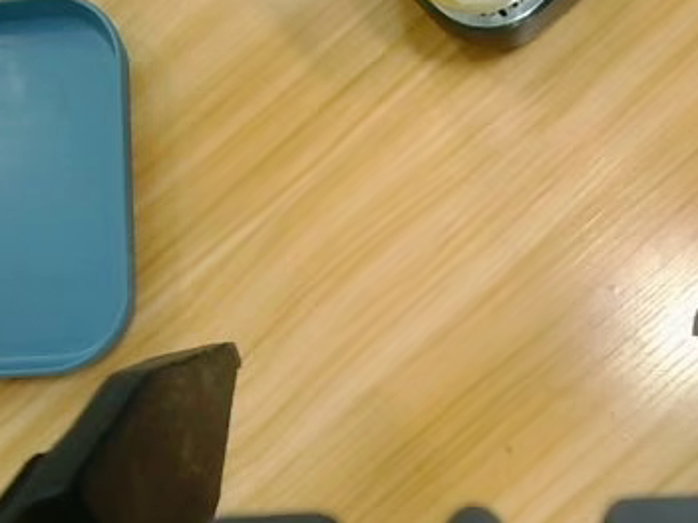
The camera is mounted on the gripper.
For the point at 164,102 versus the point at 46,510, closer to the camera is the point at 46,510.
From the point at 78,24 to the point at 366,275 it is 17 cm.
In this image, the point at 243,168 is behind the point at 569,339 by roughly 5 cm.
